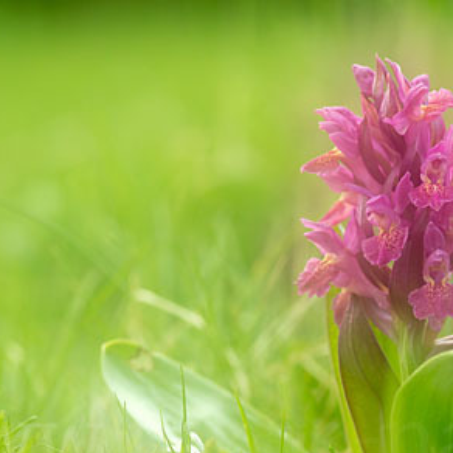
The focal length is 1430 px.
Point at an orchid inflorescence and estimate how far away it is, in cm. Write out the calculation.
Position in the image: (410, 213)
Edges: (379, 58), (441, 349)
Size in the image = √((441 - 379)² + (349 - 58)²) = 298 px
True size ≈ 5.5 cm
Depth = focal length × true size / size in the image = 1430 × 5.5 / 298 = 26.4 cm
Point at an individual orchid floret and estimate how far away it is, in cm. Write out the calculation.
Position in the image: (438, 284)
Edges: (432, 224), (438, 331)
Size in the image = √((438 - 432)² + (331 - 224)²) = 107 px
True size ≈ 2.0 cm
Depth = focal length × true size / size in the image = 1430 × 2.0 / 107 = 26.7 cm
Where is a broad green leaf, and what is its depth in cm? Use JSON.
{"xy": [202, 414], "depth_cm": 29.5}
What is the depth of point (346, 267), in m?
0.27
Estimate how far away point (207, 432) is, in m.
0.29
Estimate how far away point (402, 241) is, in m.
0.26
